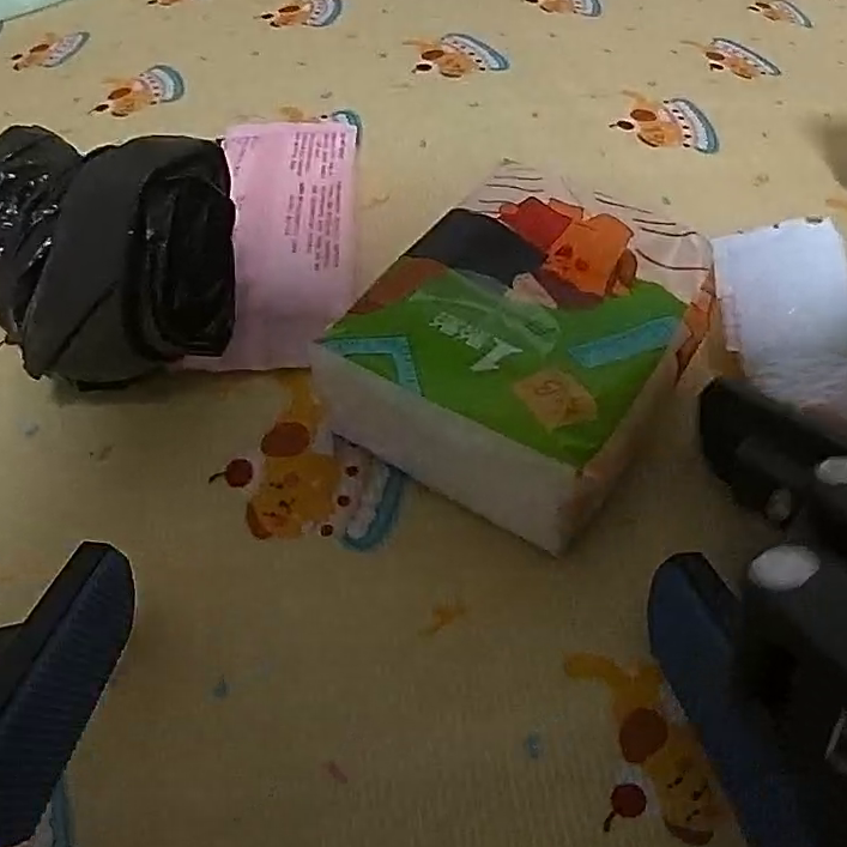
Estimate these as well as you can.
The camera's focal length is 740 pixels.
Operator: If this picture were rotated 180 degrees, would the tissue pack end up to the right or left of the pink packet at (294, 171)?
Robot: left
Operator: Sliding the pink packet at (294, 171) straight sideways out of the frame, which way is the shorter trip, left or right?
Robot: left
Operator: A gripper starting at the camera moves straight at a fixed speed. Which of the tissue pack or the pink packet at (294, 171) takes more time to reach?
Robot: the pink packet
Operator: Under the convention that brightness falls off with distance from the lens in a depth image, which object shows up more brightly, the pink packet at (294, 171) or the tissue pack?
Robot: the tissue pack
